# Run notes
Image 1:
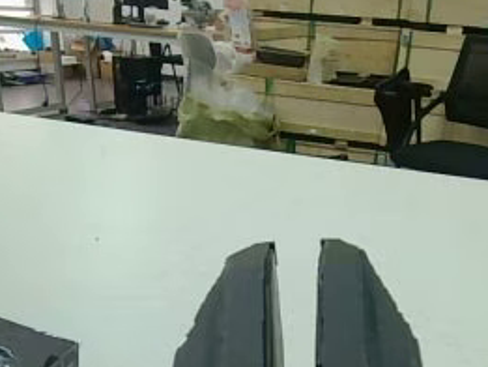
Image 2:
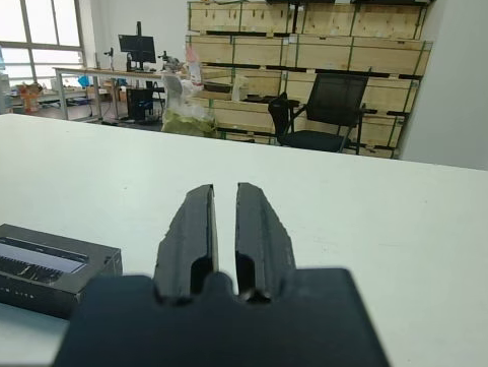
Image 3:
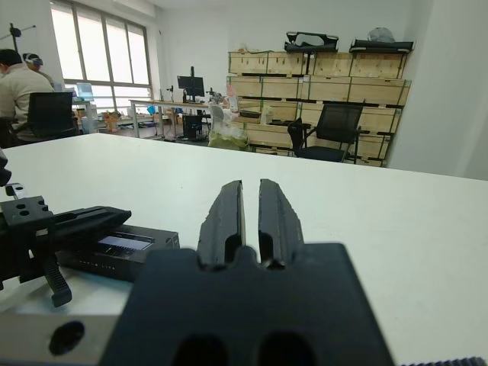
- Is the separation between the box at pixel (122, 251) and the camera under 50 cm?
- Yes
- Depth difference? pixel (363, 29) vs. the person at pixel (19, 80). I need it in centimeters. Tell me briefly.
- About 89.4 cm further away.
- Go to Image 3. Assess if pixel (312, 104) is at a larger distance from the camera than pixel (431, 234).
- Yes
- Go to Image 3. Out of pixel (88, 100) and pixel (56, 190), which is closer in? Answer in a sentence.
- Pixel (56, 190) sits closer.
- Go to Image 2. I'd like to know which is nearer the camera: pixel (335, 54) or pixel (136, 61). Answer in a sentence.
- Pixel (335, 54) is nearer.
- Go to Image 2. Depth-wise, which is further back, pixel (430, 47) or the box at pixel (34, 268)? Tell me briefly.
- Pixel (430, 47), I'd say.
